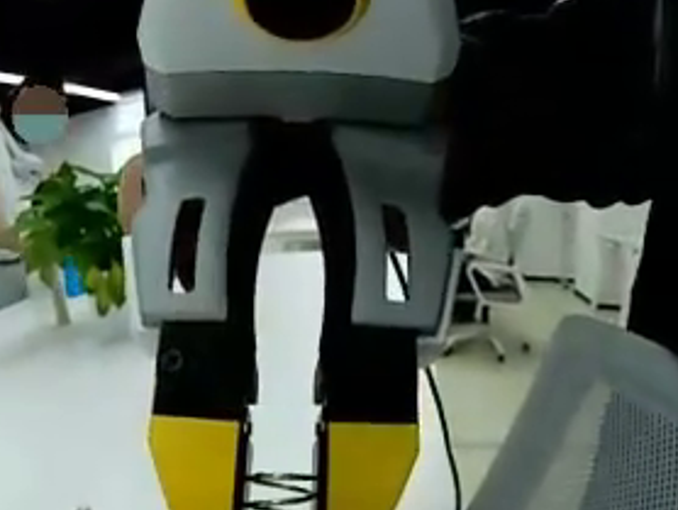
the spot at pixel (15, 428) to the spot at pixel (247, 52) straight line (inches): 22.6
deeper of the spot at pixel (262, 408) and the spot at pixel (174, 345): spot at pixel (262, 408)
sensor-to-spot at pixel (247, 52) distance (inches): 4.6
